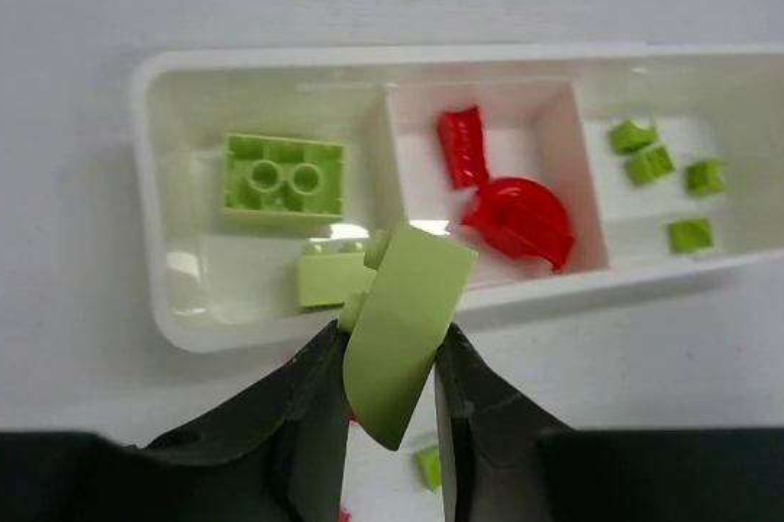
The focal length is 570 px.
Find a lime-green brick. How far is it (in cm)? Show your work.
Pixel: (423, 456)
Opposite edges: (426, 449), (437, 488)
Size in the image = √((437 − 426)² + (488 − 449)²) = 41 px
Real size ≈ 1.7 cm
Depth = focal length × real size / size in the image = 570 × 1.7 / 41 = 23.6 cm
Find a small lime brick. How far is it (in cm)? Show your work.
Pixel: (690, 235)
Opposite edges: (669, 239), (712, 232)
Size in the image = √((712 − 669)² + (239 − 232)²) = 44 px
Real size ≈ 2.1 cm
Depth = focal length × real size / size in the image = 570 × 2.1 / 44 = 27.2 cm
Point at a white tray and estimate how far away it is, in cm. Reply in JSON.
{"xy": [745, 105], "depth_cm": 29.7}
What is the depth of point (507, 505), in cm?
5.0
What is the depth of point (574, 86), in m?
0.251
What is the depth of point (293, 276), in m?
0.243
